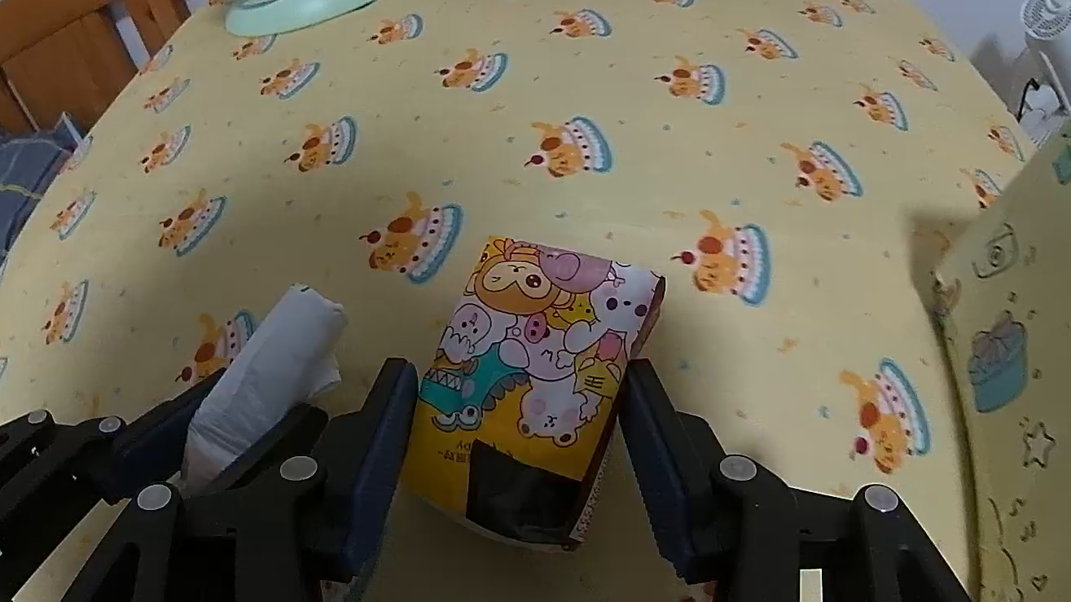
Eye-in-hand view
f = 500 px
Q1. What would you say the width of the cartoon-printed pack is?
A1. 1.8 inches

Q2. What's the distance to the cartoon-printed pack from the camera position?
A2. 4.5 inches

